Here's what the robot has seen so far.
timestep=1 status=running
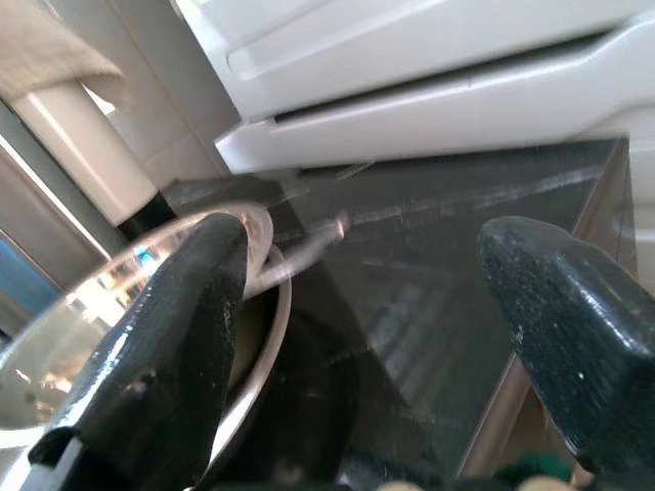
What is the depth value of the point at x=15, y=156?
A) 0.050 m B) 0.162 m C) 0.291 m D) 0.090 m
C) 0.291 m

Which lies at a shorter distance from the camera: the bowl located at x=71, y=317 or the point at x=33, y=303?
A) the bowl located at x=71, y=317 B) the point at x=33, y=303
A) the bowl located at x=71, y=317

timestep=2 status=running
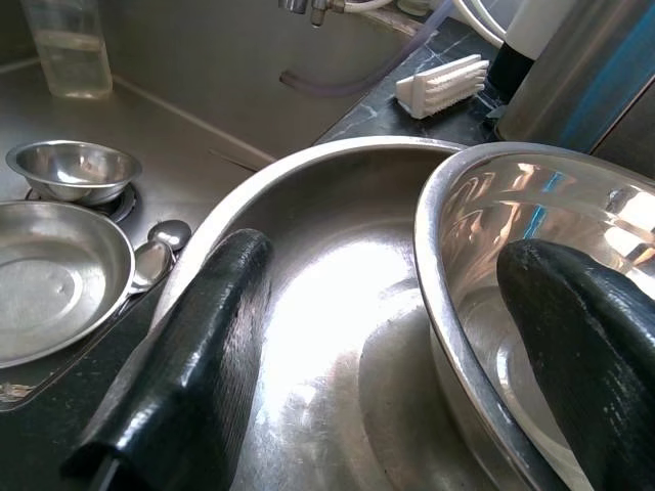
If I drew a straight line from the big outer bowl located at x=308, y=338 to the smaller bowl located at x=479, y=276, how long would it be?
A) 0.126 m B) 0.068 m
B) 0.068 m

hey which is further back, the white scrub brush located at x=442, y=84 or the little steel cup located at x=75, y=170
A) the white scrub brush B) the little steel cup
B) the little steel cup

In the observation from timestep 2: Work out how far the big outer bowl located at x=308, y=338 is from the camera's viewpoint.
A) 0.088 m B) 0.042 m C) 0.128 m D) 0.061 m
C) 0.128 m

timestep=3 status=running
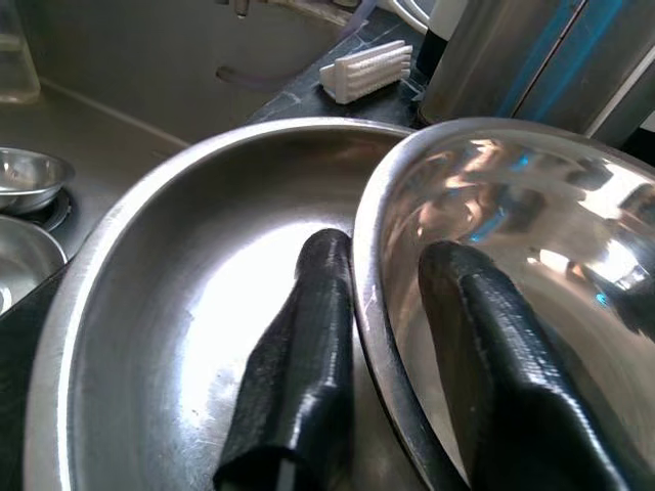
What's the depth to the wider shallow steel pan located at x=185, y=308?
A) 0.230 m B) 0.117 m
B) 0.117 m

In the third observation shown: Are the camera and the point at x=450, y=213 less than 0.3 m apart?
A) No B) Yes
B) Yes

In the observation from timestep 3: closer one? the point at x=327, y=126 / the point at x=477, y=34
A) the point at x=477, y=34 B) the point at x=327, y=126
B) the point at x=327, y=126

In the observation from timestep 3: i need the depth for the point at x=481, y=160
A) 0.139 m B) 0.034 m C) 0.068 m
A) 0.139 m

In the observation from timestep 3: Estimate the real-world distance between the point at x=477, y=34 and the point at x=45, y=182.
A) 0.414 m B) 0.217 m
A) 0.414 m

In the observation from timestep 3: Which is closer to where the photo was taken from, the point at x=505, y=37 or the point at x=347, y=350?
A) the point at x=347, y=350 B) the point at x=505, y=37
A) the point at x=347, y=350

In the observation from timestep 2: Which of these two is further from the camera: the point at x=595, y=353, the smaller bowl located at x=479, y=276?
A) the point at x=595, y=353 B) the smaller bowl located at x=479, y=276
B) the smaller bowl located at x=479, y=276

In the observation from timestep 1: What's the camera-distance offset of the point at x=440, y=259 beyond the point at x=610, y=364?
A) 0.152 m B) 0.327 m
A) 0.152 m

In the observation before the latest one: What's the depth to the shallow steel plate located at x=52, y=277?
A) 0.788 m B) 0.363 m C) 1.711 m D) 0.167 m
B) 0.363 m

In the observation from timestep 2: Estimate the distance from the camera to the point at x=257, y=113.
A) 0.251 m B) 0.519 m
B) 0.519 m

